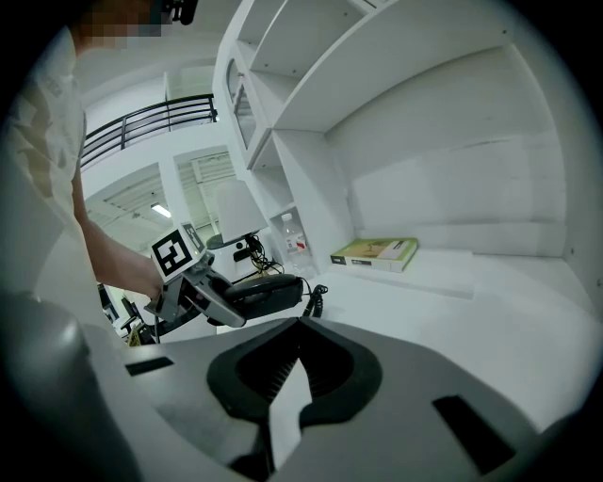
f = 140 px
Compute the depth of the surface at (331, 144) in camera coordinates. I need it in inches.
Around 19.6 inches.
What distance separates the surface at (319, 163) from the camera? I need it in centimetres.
Around 46.7 centimetres.
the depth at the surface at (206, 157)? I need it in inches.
Around 76.6 inches.
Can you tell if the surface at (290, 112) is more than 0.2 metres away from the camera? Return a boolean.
True
